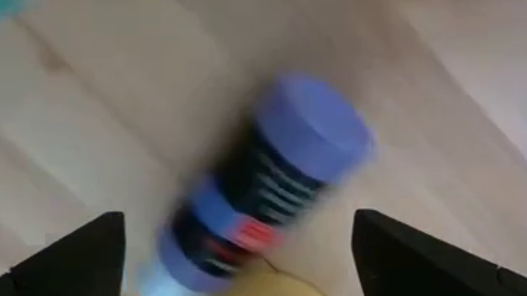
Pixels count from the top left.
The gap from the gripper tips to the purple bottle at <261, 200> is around 1 inch.
